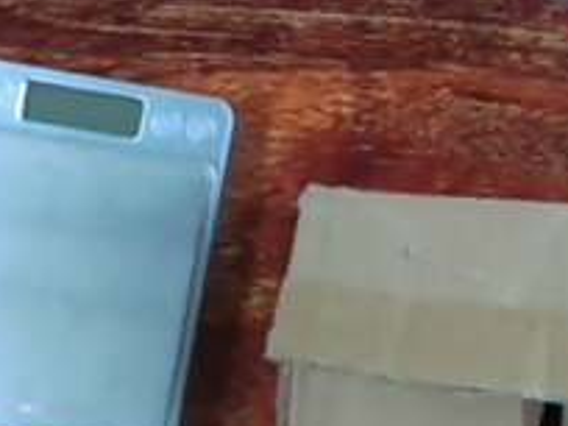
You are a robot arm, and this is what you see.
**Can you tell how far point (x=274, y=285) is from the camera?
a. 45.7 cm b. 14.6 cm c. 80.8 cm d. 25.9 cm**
a.

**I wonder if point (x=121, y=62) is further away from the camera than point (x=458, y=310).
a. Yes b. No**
a.

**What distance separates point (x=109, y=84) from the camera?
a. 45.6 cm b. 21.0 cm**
a.

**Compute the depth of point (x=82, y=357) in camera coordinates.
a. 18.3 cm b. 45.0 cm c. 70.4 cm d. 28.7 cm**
b.

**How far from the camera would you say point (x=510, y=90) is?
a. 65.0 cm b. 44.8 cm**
b.

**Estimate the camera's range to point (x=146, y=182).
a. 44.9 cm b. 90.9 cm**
a.

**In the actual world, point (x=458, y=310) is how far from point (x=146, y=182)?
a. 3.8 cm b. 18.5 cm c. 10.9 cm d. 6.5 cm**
b.

